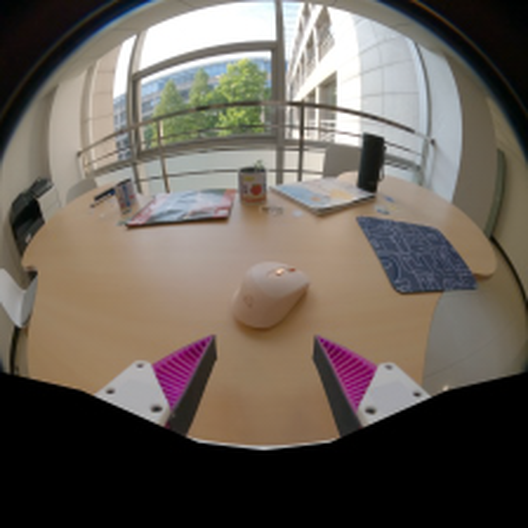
Query: If the camera's axes are x right, y down, z forward, what are the coordinates of the small pale mouse relative to the camera, in millimetres?
Result: (4, 35, 238)
Query: What is the position of the booklet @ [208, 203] in millimetres, measured from the camera along the axes x right, y down, z forward?
Result: (-144, -153, 505)
Query: How is the dark cup positioned relative to the camera? Give its x, y, z in millimetres, where the axes are x right, y down, z forward.
Result: (365, -372, 543)
